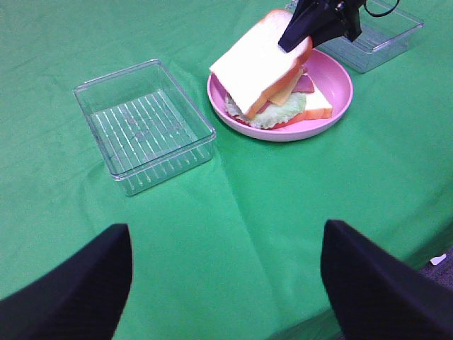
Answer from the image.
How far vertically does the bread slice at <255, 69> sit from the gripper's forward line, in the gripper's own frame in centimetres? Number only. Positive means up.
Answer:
1.3
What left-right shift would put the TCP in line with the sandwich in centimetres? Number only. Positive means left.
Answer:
-6.9
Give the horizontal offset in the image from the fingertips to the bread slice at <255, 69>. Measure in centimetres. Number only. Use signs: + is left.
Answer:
-4.7
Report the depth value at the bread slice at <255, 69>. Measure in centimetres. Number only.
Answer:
47.2
